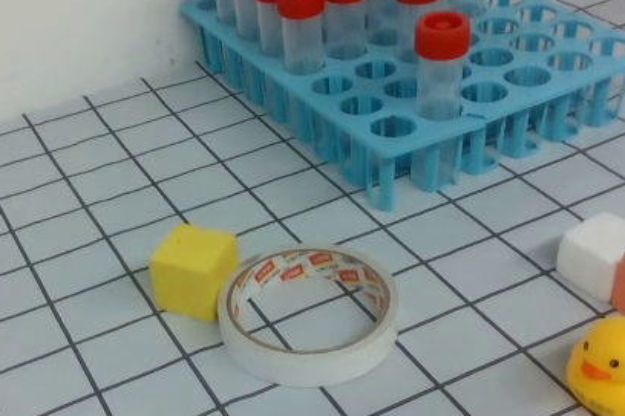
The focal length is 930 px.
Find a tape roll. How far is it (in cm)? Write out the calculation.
Pixel: (337, 364)
Opposite edges: (218, 315), (394, 315)
Apparent size = 394 − 218 = 176 px
Actual size ≈ 8.8 cm
Distance = focal length × actual size ÷ apparent size = 930 × 8.8 ÷ 176 = 46.5 cm
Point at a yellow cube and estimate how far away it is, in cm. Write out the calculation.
Pixel: (192, 265)
Opposite edges: (180, 312), (202, 228)
Apparent size = √((202 − 180)² + (312 − 228)²) = 87 px
Actual size ≈ 4.7 cm
Distance = focal length × actual size ÷ apparent size = 930 × 4.7 ÷ 87 = 50.2 cm
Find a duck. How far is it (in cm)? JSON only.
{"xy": [624, 369], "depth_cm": 39.8}
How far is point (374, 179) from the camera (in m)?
0.576
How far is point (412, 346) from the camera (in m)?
0.466
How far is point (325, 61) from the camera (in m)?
0.619
